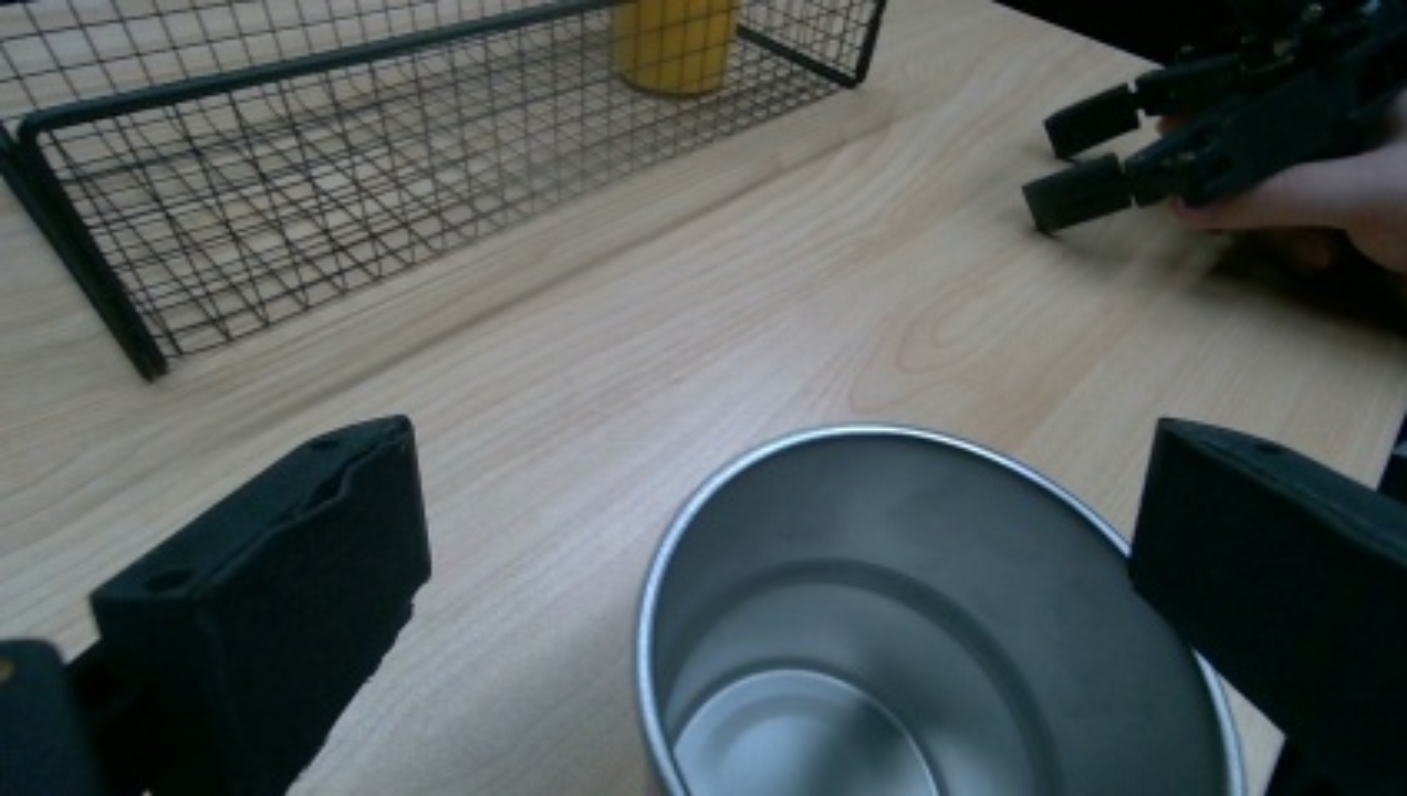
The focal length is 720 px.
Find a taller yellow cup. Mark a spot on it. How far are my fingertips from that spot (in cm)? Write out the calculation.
Where the fingertips would meet: pixel (768, 439), depth ≈ 11.2 cm
Taller yellow cup: pixel (671, 34), depth ≈ 35.0 cm
Forward = object depth - fingertip depth = 35.0 - 11.2 = 23.8 cm
Right of the fingertips ≈ -2.4 cm
Down from the fingertips ≈ -18.4 cm
Total distance = √(forward² + right² + down²) = √(23.8² + (-2.4)² + (-18.4)²) = 30.2 cm
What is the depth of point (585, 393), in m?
0.233
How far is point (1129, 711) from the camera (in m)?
0.116
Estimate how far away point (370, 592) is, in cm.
7.3
